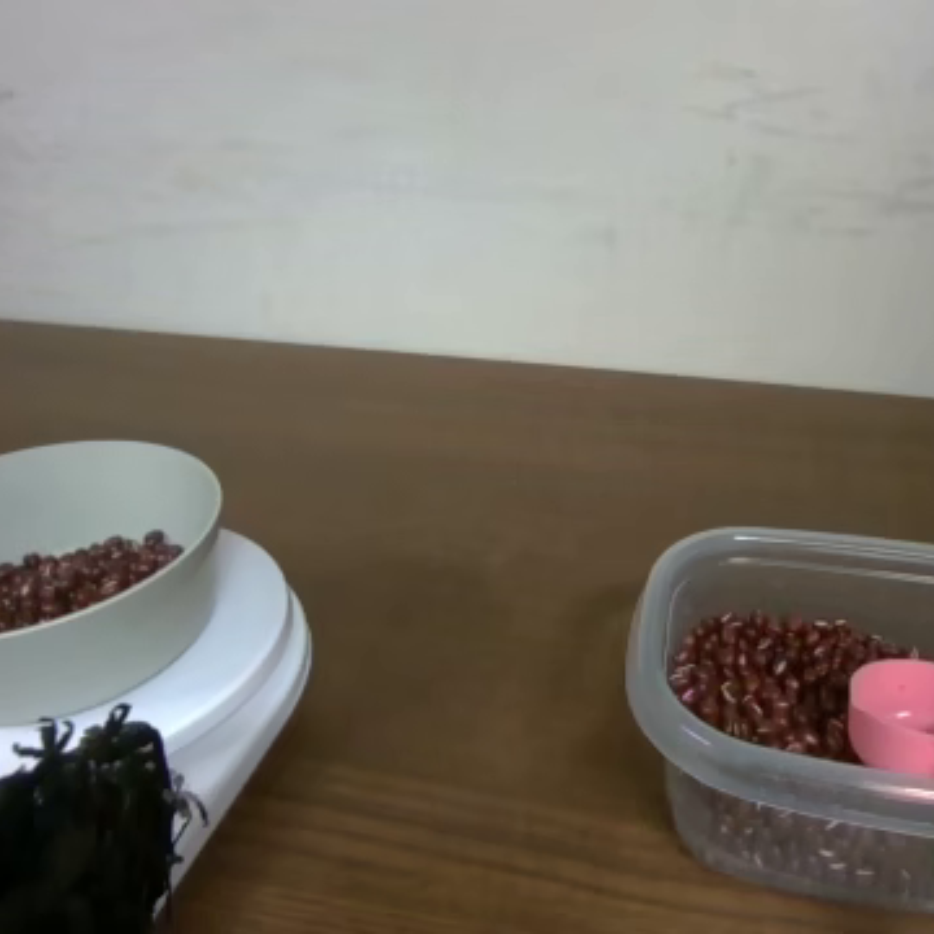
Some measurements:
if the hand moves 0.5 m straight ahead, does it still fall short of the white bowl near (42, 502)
No
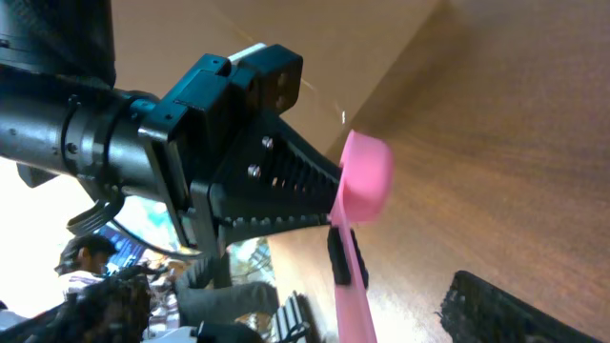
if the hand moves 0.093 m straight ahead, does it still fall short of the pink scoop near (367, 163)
No
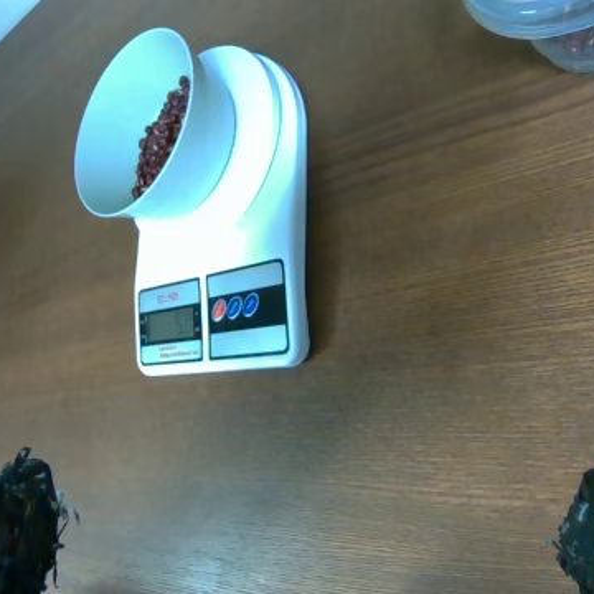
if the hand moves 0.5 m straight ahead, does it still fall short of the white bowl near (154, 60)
No
